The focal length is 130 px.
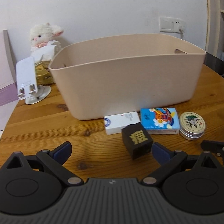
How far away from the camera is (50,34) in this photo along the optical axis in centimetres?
41.5

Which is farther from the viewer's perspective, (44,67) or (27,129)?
(44,67)

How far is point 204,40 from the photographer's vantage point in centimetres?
60.3

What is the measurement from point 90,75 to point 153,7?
61.7 centimetres

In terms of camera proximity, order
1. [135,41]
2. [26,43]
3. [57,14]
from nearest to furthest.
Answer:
[135,41]
[57,14]
[26,43]

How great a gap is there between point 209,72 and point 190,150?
0.369 metres

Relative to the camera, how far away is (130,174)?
163 millimetres

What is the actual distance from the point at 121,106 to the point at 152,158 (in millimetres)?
100

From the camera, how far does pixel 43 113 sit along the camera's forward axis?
0.952 ft

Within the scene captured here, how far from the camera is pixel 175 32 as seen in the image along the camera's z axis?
562mm

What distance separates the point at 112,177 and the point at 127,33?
2.059 feet

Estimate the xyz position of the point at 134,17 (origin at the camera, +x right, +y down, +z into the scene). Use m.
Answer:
(0.108, -0.465, 0.502)

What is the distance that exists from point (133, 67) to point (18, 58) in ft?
2.212

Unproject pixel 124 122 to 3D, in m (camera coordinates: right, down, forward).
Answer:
(0.020, 0.018, 0.216)

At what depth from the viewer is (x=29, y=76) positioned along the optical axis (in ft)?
0.962

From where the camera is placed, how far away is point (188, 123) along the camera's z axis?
7.37 inches

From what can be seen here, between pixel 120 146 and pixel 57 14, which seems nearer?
pixel 120 146

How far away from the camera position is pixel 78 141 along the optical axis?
0.716 feet

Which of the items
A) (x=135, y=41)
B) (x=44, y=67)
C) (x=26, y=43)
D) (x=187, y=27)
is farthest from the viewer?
(x=187, y=27)

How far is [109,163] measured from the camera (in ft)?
0.591

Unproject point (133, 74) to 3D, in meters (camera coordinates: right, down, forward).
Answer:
(0.031, -0.054, 0.176)

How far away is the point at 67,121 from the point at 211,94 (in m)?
0.366

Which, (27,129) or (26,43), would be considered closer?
(27,129)
